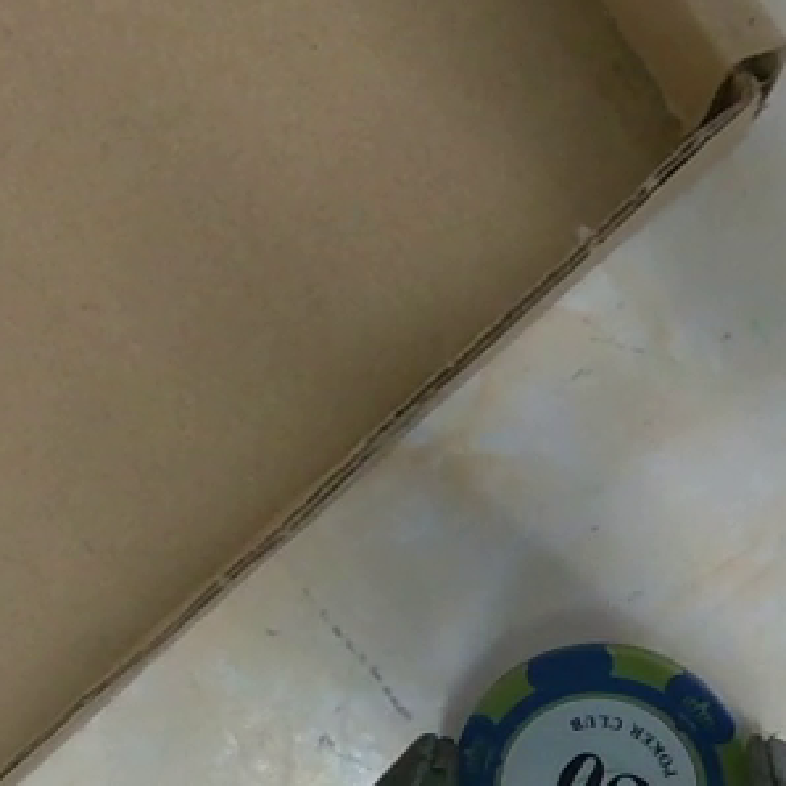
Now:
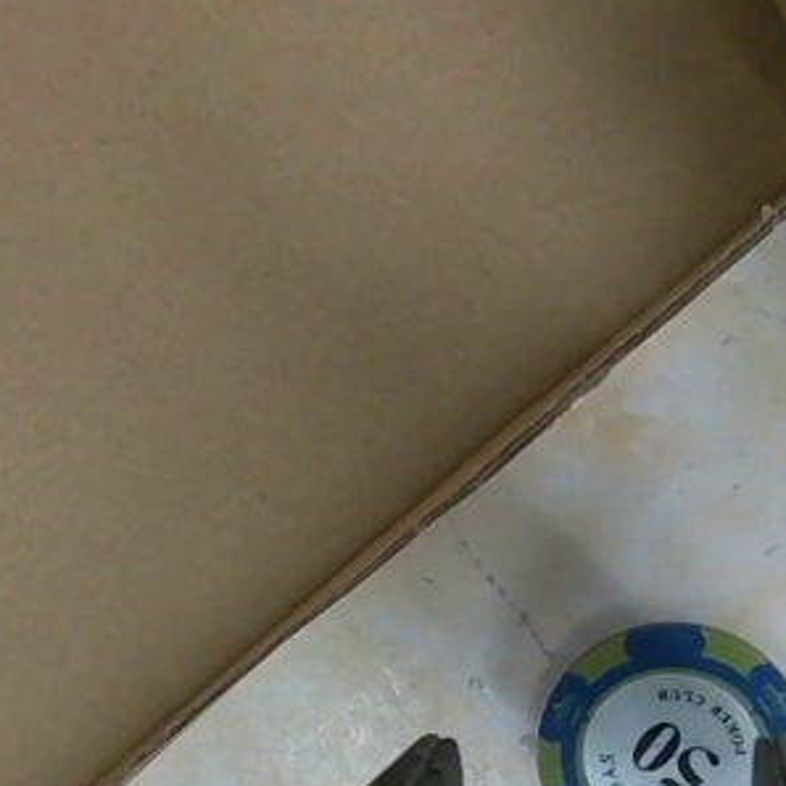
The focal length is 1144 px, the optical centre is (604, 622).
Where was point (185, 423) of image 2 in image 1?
[3, 467]
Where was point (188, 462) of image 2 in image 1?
[7, 510]
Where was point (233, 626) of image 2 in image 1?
[62, 684]
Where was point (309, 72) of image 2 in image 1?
[121, 91]
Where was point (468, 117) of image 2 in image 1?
[292, 138]
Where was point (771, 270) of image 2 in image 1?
[622, 298]
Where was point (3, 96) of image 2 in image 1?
out of view
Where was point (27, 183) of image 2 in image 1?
out of view
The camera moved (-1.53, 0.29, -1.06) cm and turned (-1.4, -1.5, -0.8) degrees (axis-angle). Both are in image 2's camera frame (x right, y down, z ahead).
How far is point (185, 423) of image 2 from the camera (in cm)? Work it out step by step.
In image 1: (3, 467)
Lens distortion: small
Corrected for the turn = (3, 467) rotated by (1.4, 1.5, 0.8) degrees = (41, 433)
Disparity in x = 41 - 185 = -144 px
Pixels from centre = 41 - 604 = -563 px
Depth = (focal length × move right - pixels from centre × move ahead) / disparity = (1144 × (-1.53) - (-563) × (-1.06)) / (-144) = (-1750.32 - 596.78) / (-144) = -2347.1 / (-144) = 16.3 cm
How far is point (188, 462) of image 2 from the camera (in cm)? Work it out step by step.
In image 1: (7, 510)
Lens distortion: small
Corrected for the turn = (7, 510) rotated by (1.4, 1.5, 0.8) degrees = (45, 475)
Disparity in x = 45 - 188 = -143 px
Pixels from centre = 45 - 604 = -559 px
Depth = (focal length × move right - pixels from centre × move ahead) / disparity = (1144 × (-1.53) - (-559) × (-1.06)) / (-143) = (-1750.32 - 592.54) / (-143) = -2342.86 / (-143) = 16.4 cm
